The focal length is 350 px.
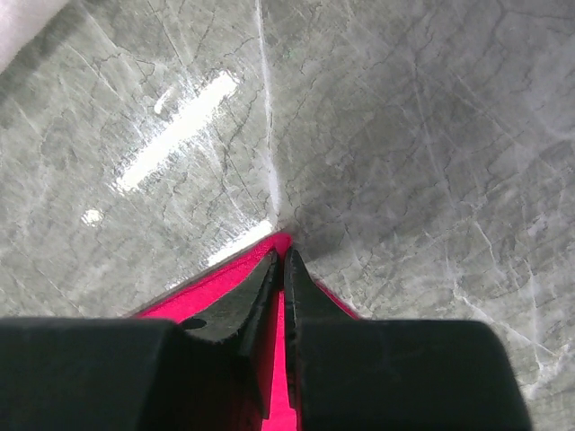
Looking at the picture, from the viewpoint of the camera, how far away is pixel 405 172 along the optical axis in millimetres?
127

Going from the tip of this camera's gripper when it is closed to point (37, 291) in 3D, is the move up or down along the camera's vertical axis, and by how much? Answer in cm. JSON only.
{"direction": "down", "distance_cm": 2.2}

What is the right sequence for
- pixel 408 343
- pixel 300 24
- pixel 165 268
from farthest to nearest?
pixel 165 268, pixel 300 24, pixel 408 343

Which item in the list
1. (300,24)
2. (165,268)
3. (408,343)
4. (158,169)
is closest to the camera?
(408,343)

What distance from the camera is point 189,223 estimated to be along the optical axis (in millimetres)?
148

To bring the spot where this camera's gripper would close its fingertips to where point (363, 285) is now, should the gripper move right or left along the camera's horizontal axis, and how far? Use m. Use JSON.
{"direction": "right", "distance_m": 0.035}

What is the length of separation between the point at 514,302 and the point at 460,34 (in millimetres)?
112

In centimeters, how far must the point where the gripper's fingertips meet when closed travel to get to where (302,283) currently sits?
4.6

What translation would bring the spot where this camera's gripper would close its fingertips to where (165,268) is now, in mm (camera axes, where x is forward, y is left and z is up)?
(14, 54, -7)

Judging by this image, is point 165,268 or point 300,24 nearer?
point 300,24

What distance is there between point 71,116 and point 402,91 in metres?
0.118

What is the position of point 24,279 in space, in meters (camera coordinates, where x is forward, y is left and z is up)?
(0.177, 0.137, -0.034)

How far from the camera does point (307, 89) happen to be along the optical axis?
0.380ft

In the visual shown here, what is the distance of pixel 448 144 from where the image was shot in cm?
12.0

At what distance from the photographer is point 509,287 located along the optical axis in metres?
0.147

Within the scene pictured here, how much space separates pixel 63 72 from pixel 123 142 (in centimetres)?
2.9

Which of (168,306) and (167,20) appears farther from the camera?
(168,306)

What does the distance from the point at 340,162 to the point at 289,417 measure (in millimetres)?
156

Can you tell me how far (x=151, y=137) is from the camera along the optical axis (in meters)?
0.130

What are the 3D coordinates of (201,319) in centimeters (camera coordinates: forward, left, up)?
(7.7, 2.0, -2.3)

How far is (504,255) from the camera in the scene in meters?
0.139

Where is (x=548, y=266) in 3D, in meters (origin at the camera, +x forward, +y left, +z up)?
(0.140, -0.102, -0.021)

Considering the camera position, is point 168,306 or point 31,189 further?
point 168,306

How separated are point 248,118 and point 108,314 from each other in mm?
134

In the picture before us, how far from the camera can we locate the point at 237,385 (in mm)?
69

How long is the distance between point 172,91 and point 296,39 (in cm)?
4.6

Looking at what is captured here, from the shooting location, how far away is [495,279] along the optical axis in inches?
5.74
